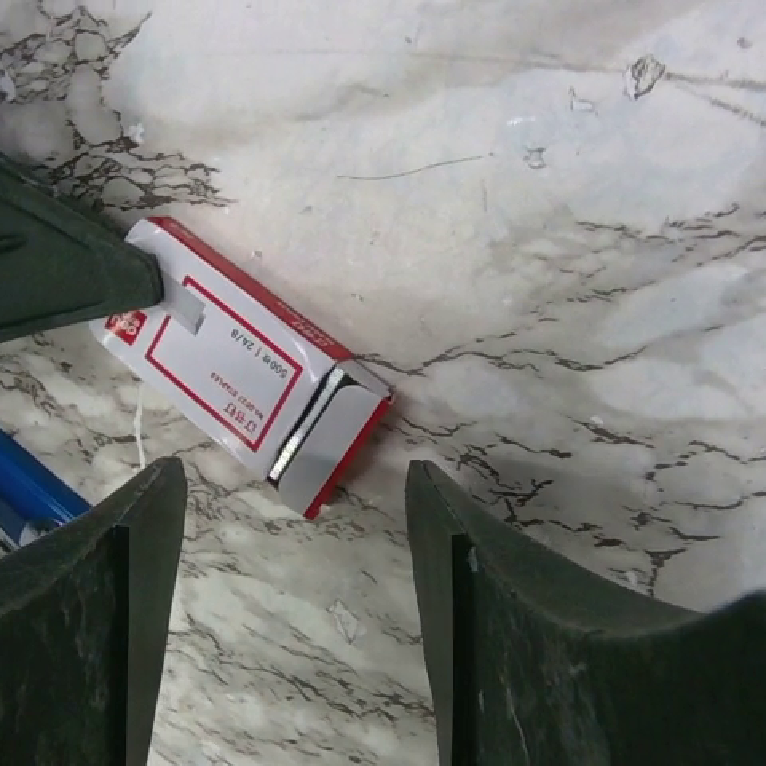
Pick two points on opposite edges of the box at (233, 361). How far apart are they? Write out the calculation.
Physical size ≈ 4.0 cm
Edges: (187, 414), (283, 304)
Apparent size = √((283 - 187)² + (414 - 304)²) = 146 px
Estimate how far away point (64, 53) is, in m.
0.205
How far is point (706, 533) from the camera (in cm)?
14.3
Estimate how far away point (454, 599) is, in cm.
8.8
